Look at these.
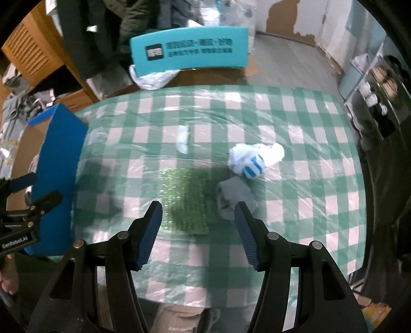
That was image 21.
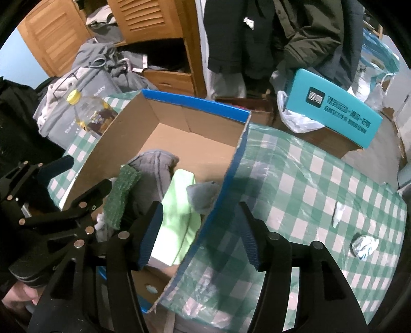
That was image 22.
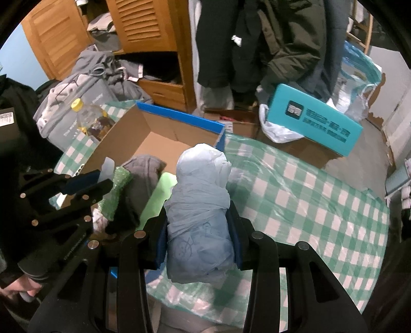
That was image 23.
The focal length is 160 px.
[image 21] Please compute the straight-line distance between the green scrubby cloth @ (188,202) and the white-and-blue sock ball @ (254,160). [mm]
116 millimeters.

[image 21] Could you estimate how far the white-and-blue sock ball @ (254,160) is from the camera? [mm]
218 millimeters.

